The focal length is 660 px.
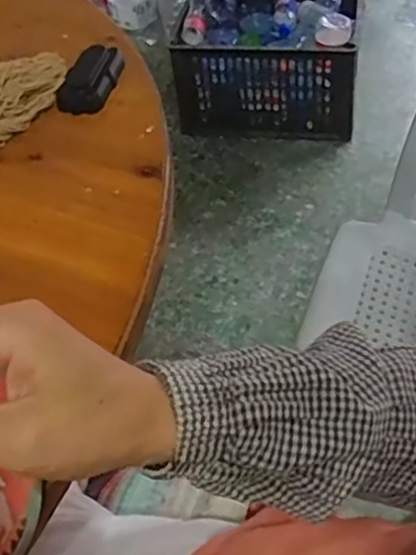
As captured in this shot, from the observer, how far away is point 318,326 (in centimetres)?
92.0

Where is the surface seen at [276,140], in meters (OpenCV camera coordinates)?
(0.190, -0.381, 1.793)

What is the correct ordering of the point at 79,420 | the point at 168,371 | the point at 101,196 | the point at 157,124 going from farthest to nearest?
the point at 157,124 → the point at 101,196 → the point at 168,371 → the point at 79,420

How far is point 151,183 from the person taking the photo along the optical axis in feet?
1.971

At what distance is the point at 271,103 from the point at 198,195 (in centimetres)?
32.0

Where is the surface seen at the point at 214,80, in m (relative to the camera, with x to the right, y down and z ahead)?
(0.016, -0.521, 1.700)

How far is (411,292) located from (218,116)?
1.004 metres

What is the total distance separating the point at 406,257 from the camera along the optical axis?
96.5 cm

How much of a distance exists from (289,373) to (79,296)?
0.246 m

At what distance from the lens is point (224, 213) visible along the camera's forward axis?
5.415 ft

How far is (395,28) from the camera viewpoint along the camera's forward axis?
2064 mm

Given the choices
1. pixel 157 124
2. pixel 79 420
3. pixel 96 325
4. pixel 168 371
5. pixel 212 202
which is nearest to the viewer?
pixel 79 420

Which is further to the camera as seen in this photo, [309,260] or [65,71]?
[309,260]

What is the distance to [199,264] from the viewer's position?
1.553 meters

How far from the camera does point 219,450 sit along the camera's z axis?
0.303m

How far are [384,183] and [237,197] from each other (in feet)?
1.222

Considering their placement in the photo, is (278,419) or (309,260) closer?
(278,419)

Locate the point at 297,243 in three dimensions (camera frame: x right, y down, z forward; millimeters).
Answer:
(212, -82, 1547)

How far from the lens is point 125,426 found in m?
0.279

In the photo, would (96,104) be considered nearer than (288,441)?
No

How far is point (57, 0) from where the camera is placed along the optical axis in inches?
33.32

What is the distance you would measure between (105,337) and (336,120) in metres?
1.396

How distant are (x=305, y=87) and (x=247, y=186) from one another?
11.78 inches
